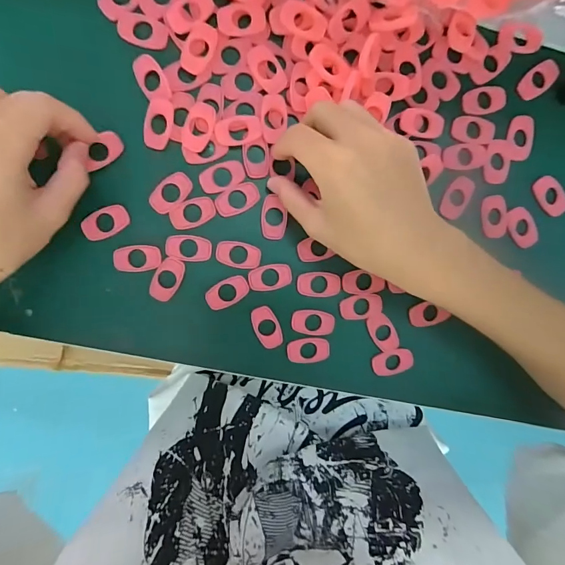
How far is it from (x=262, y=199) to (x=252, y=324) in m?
0.093

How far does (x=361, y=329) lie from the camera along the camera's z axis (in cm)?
29.4

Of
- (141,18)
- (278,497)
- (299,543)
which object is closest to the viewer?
(141,18)

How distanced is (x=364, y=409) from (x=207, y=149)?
336 mm

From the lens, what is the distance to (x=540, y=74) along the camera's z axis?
0.284 m

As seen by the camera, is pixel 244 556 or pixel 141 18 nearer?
pixel 141 18

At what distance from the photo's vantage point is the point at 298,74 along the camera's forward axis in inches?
10.24

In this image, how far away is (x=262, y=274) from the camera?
278 mm

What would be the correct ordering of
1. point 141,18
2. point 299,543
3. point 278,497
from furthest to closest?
point 278,497, point 299,543, point 141,18

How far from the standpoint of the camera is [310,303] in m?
0.285

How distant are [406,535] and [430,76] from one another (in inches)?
13.40

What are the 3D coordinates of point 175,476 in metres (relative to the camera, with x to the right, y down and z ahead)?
(-0.088, 0.159, 0.304)

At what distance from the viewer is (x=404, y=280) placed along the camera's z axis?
226 mm

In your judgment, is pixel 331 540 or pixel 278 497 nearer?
pixel 331 540

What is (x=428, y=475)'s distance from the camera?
0.324m

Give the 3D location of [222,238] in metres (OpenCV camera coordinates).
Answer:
(-0.044, -0.032, 0.273)

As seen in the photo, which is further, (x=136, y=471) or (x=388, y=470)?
(x=388, y=470)

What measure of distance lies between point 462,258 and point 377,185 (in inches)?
2.92

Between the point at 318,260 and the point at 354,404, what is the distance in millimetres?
230

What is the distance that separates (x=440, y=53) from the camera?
0.273 m

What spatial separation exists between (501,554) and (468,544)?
0.021 meters

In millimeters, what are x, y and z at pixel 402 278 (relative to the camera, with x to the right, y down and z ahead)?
(73, -3, 226)

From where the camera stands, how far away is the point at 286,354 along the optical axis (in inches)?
11.28
